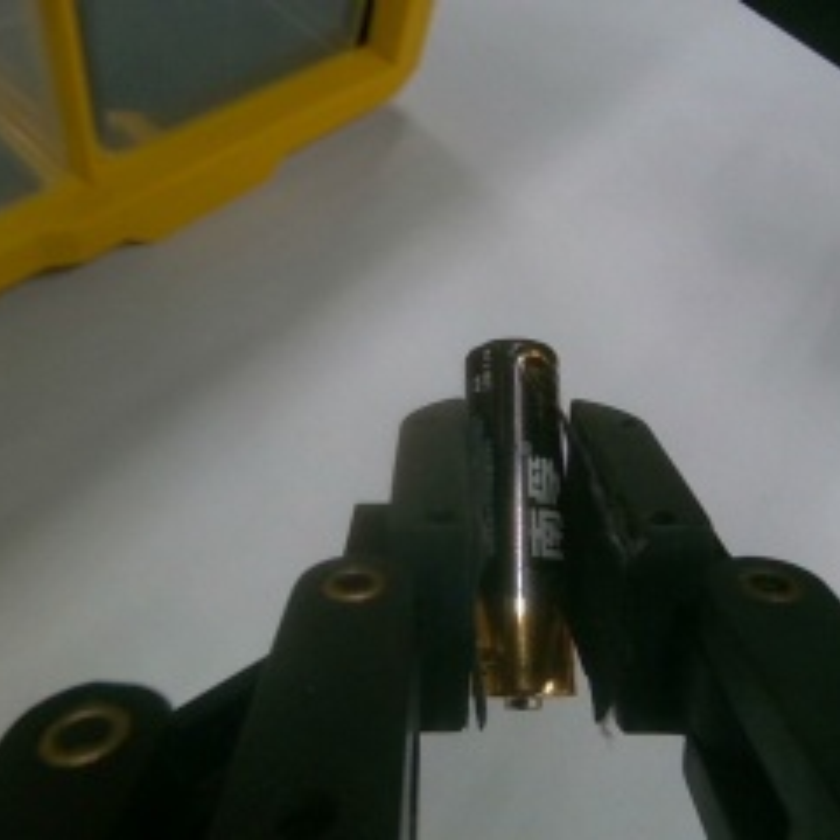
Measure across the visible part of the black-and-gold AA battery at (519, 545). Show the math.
True size ≈ 4.3 cm
Opposite edges: (510, 340), (527, 704)
Apparent size = sqrt((527 - 510)^2 + (704 - 340)^2) = 364 px
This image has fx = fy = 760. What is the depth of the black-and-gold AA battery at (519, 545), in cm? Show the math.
Distance = focal length * true size / apparent size = 760 * 4.3 / 364 = 9.0 cm
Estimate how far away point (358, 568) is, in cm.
7.2
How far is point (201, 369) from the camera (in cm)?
22.4
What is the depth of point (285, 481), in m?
0.214
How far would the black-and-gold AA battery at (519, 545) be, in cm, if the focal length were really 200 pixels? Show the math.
Distance = focal length * true size / apparent size = 200 * 4.3 / 364 = 2.4 cm
